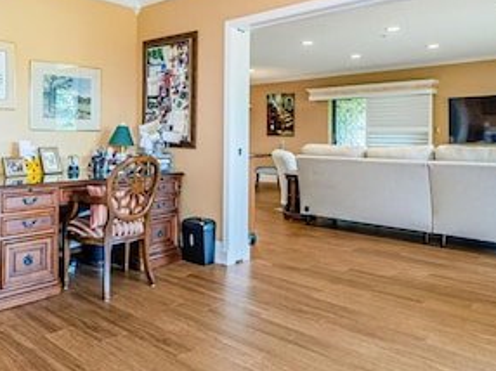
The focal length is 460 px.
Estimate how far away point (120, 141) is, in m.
4.25
